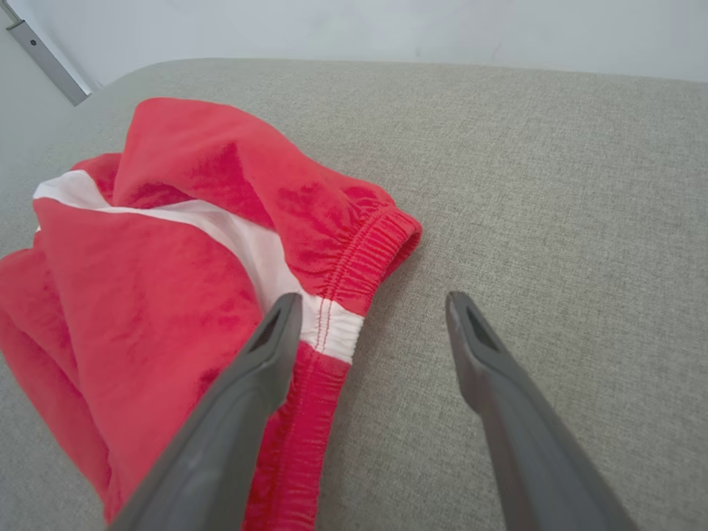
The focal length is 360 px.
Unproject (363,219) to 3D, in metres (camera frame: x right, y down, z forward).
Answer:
(0.004, -0.018, 0.144)

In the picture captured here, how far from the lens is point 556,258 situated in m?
0.152

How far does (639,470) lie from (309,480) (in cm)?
10.5

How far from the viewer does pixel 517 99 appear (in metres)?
0.235

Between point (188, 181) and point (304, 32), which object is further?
point (304, 32)

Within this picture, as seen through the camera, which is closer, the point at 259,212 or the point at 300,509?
the point at 300,509

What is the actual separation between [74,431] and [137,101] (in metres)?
0.354

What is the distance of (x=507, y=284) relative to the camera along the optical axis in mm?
151

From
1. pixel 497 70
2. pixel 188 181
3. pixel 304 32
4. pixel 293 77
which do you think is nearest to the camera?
pixel 188 181

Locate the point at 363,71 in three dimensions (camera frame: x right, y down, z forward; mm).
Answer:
(9, -170, 316)

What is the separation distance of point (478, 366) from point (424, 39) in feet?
1.602

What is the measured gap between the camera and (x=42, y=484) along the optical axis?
0.565ft

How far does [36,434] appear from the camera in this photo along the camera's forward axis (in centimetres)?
18.7

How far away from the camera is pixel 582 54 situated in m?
0.368

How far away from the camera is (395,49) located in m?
0.479

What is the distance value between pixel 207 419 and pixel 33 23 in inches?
44.98

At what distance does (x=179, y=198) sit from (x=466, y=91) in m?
0.207

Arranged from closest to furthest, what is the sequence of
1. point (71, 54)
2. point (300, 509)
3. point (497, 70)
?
point (300, 509), point (497, 70), point (71, 54)

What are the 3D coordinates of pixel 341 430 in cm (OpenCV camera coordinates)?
(-0.5, 6.3, 14.0)

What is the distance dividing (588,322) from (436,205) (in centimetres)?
9.0

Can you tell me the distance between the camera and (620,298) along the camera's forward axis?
0.135 meters

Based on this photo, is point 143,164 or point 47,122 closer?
point 143,164

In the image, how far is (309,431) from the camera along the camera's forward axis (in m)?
0.119
